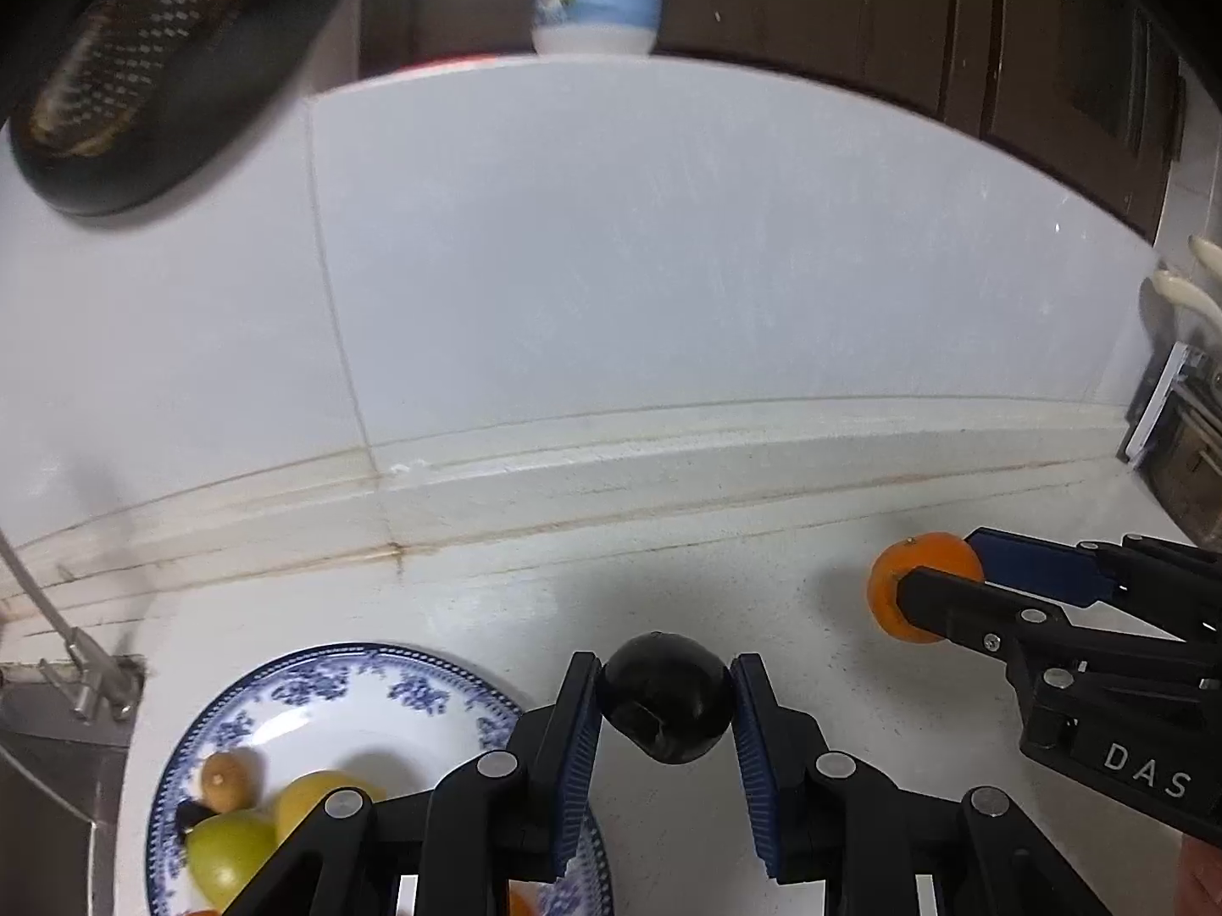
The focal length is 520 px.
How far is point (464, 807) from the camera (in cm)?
6.4
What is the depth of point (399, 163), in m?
0.155
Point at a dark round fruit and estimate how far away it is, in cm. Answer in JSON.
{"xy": [663, 688], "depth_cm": 10.5}
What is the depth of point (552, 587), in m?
0.265
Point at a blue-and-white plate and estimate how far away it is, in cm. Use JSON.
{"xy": [391, 715], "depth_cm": 19.5}
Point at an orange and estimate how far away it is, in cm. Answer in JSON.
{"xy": [936, 551], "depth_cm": 16.2}
